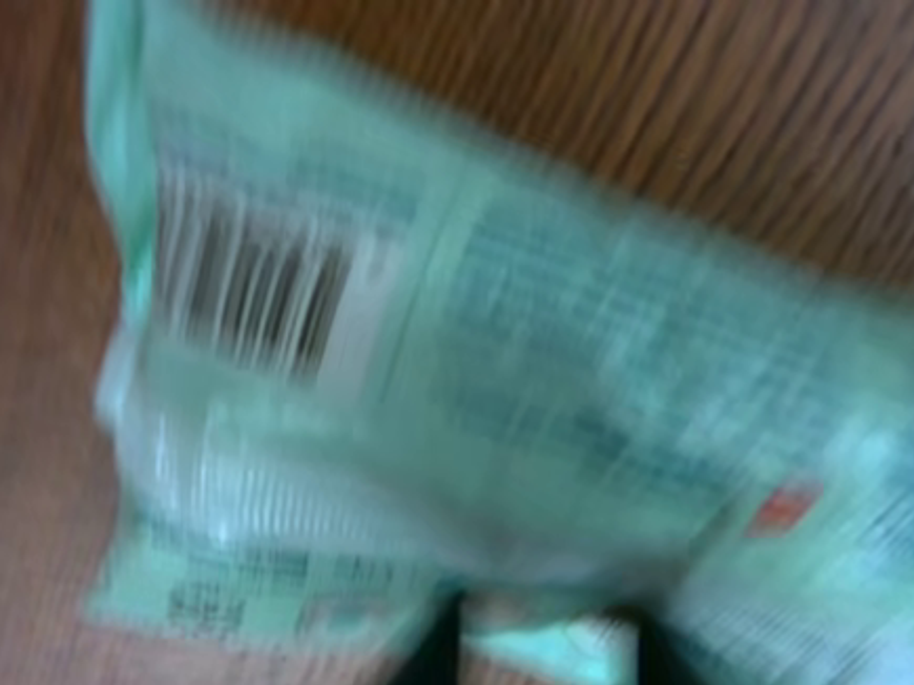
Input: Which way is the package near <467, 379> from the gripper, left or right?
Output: left
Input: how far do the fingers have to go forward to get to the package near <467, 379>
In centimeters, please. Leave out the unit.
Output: 2.1
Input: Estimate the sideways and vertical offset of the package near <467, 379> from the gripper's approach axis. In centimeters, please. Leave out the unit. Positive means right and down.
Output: [-1.2, -2.8]
